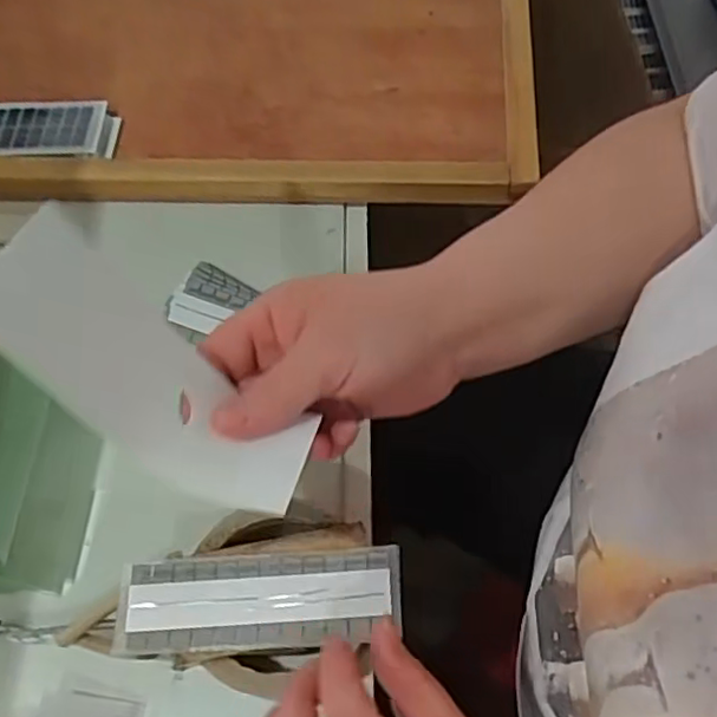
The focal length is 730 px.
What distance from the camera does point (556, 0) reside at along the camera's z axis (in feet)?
2.907

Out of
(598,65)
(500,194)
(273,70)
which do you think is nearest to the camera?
(500,194)

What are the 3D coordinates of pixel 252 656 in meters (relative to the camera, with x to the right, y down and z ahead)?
(-0.050, 0.142, 0.339)

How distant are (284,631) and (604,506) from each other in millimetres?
160

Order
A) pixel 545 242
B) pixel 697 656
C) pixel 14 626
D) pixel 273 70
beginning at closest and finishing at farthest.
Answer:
pixel 697 656
pixel 545 242
pixel 14 626
pixel 273 70

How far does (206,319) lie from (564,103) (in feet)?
2.154

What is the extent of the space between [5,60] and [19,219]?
0.153m

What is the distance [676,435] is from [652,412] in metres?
0.017

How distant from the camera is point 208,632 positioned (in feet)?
1.123

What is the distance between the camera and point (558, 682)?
0.353m

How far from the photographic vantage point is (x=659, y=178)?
15.03 inches

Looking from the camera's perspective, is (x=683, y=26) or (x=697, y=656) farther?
(x=683, y=26)

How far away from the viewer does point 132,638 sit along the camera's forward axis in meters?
0.343

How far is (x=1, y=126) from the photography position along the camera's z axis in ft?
1.789

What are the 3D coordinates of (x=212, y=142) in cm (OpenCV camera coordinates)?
(-10.5, -15.5, 54.0)

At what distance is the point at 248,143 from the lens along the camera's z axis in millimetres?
536

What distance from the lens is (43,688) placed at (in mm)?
364

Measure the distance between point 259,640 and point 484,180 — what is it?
323 millimetres

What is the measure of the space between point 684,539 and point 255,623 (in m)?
0.198

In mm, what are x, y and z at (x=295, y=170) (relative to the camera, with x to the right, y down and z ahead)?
(-42, -127, 504)

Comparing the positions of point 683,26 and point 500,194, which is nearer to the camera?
point 500,194

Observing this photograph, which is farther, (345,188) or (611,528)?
(345,188)

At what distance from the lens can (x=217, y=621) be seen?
34.4 cm
